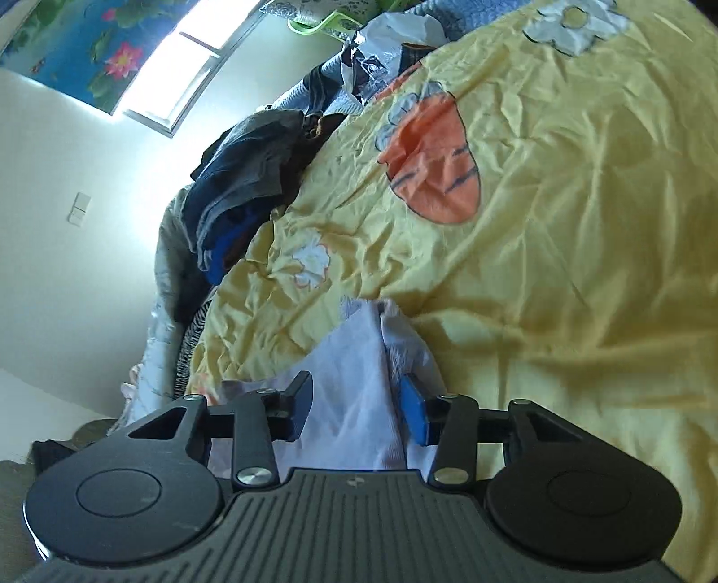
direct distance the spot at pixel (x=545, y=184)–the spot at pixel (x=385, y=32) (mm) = 377
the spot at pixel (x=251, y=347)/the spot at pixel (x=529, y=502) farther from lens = spot at pixel (x=251, y=347)
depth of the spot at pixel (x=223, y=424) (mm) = 82
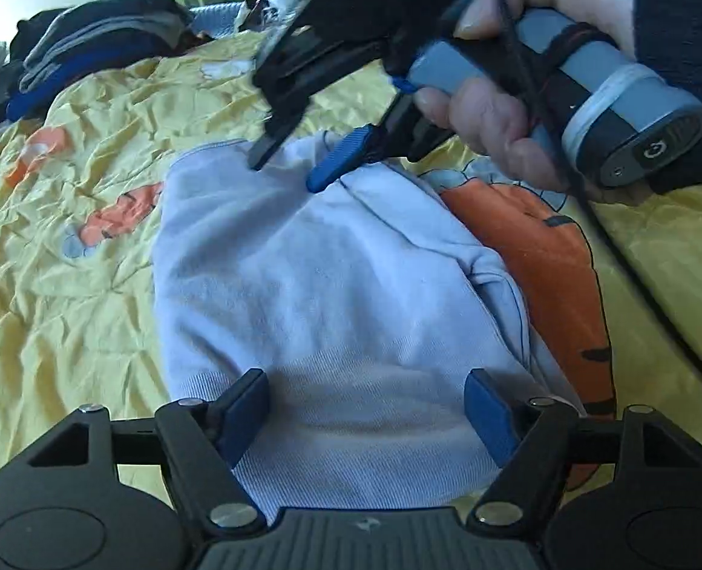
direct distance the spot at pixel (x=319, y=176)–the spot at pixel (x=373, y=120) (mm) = 130
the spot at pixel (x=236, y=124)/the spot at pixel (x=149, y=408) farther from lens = spot at pixel (x=236, y=124)
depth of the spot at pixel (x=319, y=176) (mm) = 251
